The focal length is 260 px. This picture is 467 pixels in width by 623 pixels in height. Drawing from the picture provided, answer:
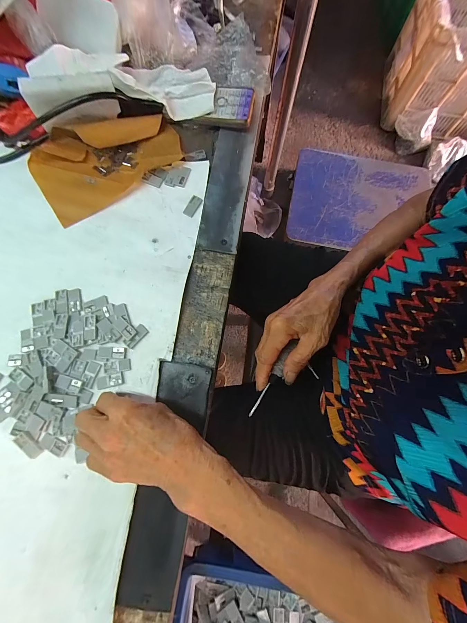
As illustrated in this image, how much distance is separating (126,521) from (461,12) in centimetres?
191.3

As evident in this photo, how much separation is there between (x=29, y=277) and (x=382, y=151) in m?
1.433

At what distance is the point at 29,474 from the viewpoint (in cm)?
26.6

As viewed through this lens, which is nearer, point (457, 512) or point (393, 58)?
point (457, 512)

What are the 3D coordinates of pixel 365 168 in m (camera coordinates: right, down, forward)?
(0.510, -0.553, 1.016)

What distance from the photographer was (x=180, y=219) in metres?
0.340

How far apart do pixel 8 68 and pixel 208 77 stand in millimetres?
268

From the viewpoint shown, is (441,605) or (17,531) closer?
(441,605)

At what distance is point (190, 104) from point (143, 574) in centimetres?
54.1

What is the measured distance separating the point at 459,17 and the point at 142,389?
1.807 m

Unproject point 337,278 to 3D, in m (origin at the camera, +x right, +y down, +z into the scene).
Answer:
(0.111, -0.036, 0.280)

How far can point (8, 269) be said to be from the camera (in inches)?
12.75

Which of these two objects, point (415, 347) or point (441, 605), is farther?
point (415, 347)

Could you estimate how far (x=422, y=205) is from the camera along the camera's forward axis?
0.322m

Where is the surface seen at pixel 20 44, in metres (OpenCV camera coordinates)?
(-0.302, -0.379, 0.372)

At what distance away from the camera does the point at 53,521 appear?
25.6 centimetres

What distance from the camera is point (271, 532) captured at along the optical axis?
198mm

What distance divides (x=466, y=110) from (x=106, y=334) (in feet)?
5.233

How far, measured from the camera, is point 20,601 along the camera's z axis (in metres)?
0.236

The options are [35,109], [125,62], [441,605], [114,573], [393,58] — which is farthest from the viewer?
[393,58]

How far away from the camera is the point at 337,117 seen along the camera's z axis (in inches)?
50.15

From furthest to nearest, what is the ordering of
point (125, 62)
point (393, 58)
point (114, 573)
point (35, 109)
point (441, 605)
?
point (393, 58) → point (125, 62) → point (35, 109) → point (114, 573) → point (441, 605)

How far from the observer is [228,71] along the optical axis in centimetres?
38.0
